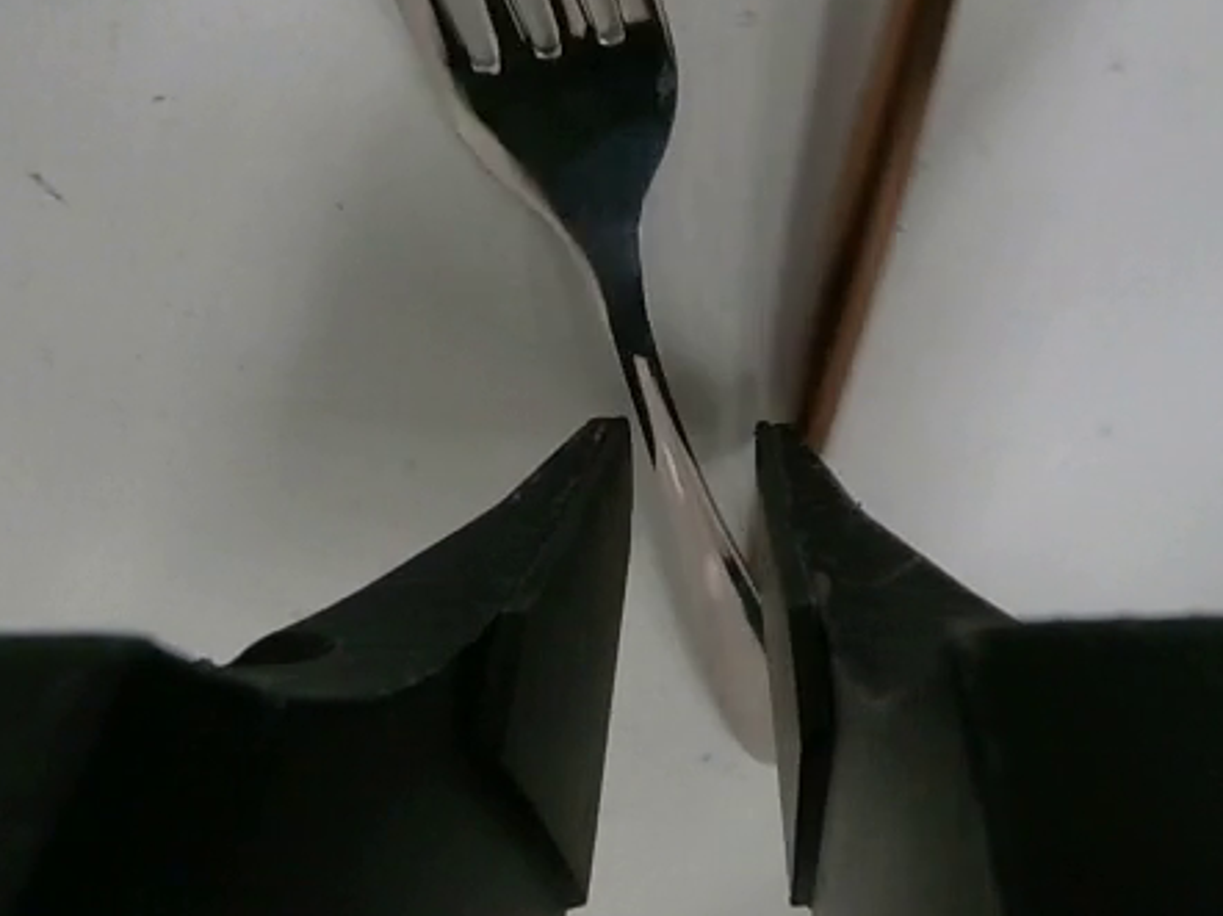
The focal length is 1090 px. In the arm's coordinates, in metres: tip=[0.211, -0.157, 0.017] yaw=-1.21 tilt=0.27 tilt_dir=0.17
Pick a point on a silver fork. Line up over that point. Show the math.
Silver fork: at (568, 109)
Where the gripper would land: (684, 425)
Error right in the picture ≈ -0.011 m
Error up in the picture ≈ 0.050 m
Picture right, in the arm's axes = (cos(yaw), sin(yaw)) = (cos(-1.21), sin(-1.21)) = (0.353, -0.936)
Picture up, in the arm's axes = (-sin(yaw), cos(yaw)) = (0.936, 0.353)
Move = error right × picture right + error up × picture up = -0.011 × (0.353, -0.936) + 0.050 × (0.936, 0.353) = (0.043, 0.028) m
New position = tip + move = (0.211, -0.157) + (0.043, 0.028) = (0.254, -0.129) m
Distance to move = √(0.043² + 0.028²) = 0.051 m
Lined up already (within 0.02 m)? 0.051 ≥ 0.02, so no
